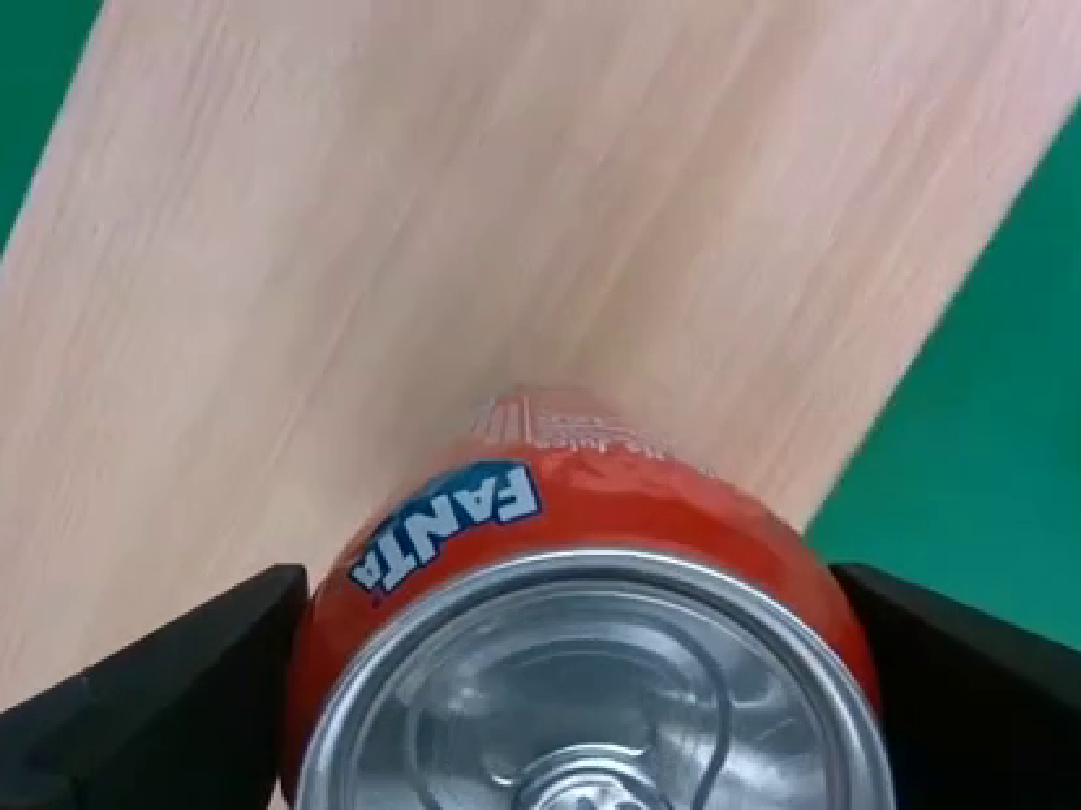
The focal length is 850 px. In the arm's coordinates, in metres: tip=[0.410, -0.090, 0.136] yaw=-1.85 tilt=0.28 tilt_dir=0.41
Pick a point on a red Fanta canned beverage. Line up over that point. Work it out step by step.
Red Fanta canned beverage: pixel (587, 743)
Spot straight below the gripper: (586, 612)
Error right in the image ≈ 0.003 m
Error up in the image ≈ -0.002 m
Image right, in the arm's axes = (cos(yaw), sin(yaw)) = (cos(-1.85), sin(-1.85)) = (-0.276, -0.961)
Image up, in the arm's axes = (-sin(yaw), cos(yaw)) = (0.961, -0.276)
Move = error right × image right + error up × image up = 0.003 × (-0.276, -0.961) + (-0.002) × (0.961, -0.276) = (-0.003, -0.002) m
New position = tip + move = (0.410, -0.090) + (-0.003, -0.002) = (0.407, -0.092) m
Length of the move = √((-0.003)² + (-0.002)²) = 0.004 m
Lined up already (within 0.02 m)? 0.004 < 0.02, so yes
